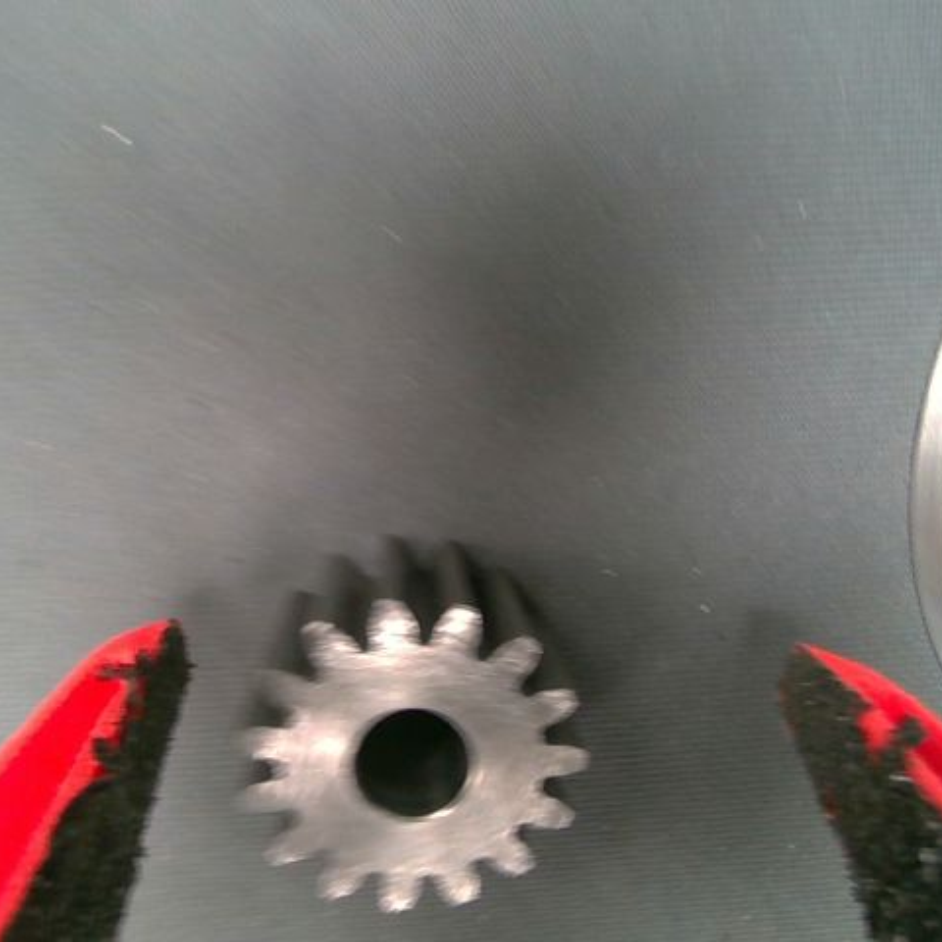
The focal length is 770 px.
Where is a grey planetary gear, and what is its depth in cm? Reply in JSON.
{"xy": [438, 678], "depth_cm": 8.5}
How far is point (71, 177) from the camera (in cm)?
9.5
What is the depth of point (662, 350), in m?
0.103
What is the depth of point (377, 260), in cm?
9.9
